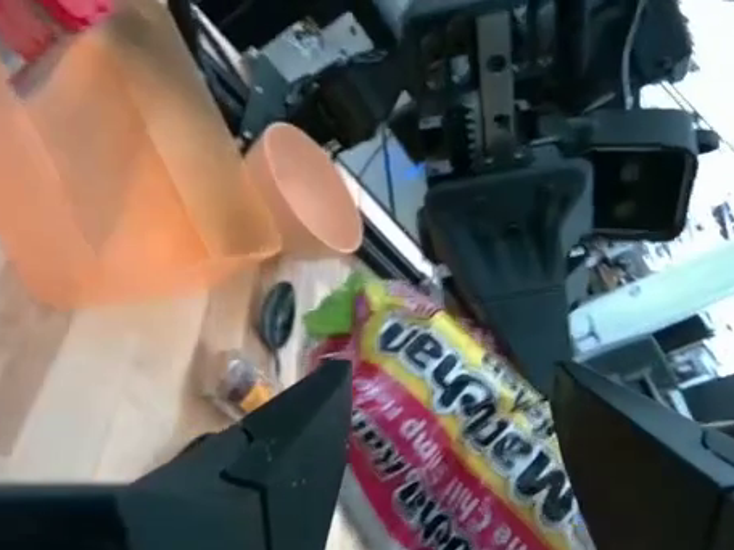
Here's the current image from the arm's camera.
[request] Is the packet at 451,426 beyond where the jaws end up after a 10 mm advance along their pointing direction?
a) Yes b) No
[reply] a
